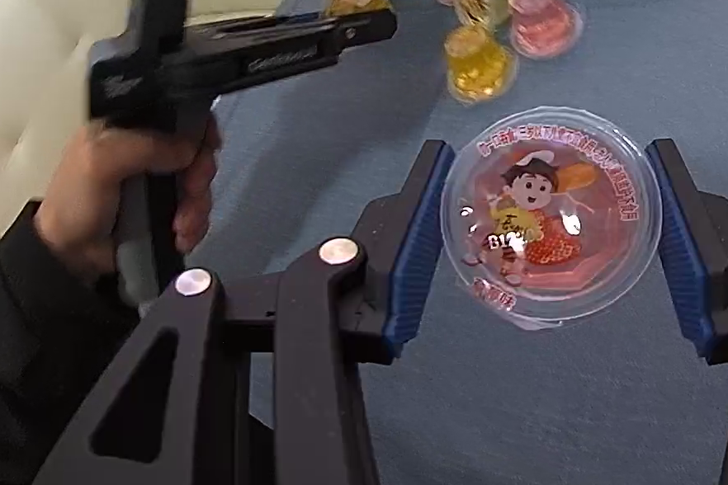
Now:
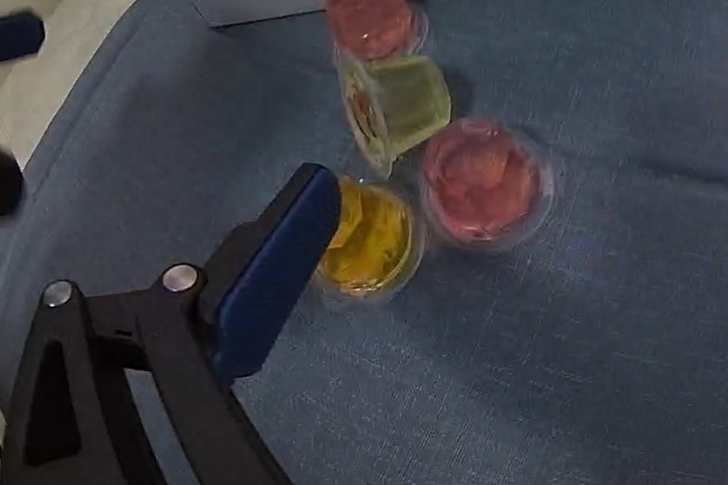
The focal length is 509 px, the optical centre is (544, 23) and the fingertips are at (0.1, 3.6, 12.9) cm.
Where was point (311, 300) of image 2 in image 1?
[457, 110]
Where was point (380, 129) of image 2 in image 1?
[487, 3]
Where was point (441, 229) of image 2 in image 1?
[526, 53]
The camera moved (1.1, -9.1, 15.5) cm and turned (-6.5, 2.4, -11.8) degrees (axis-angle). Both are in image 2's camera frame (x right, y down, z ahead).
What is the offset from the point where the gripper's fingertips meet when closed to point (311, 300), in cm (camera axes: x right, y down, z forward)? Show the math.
In image 1: (457, 110)
Lens distortion: too large to triangulate
Estimated depth ~ 14.5 cm
Right of the camera ~ -8.2 cm
Down from the camera ~ 9.7 cm
Offset = (right, down, depth) - fingertips = (-8.2, 9.7, 14.5) - (0.1, 3.6, 12.9) = (-8.3, 6.1, 1.6) cm
Is that point where the fingertips would close? no
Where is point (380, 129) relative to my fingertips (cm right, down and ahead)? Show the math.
In image 1: (487, 3)
Lens distortion: small
Without the rotation = (487, 3) rotated by (6.5, -2.4, 11.8) degrees = (476, -69)
Shift in y = -69 - 129 = -198 px
Pixels from centre = -69 - 23 = -92 px
Depth = (focal length * move down - pixels from centre * move ahead) / shift = (509 * (-9.1) - (-92) * 15.5) / (-198) = (-4631.9 - (-1426)) / (-198) = -3205.9 / (-198) = 16.2 cm
Right of the camera ~ -5.5 cm
Down from the camera ~ 3.5 cm
Offset = (right, down, depth) - fingertips = (-5.5, 3.5, 16.2) - (0.1, 3.6, 12.9) = (-5.6, -0.1, 3.3) cm
Is that point where the fingertips would close? no
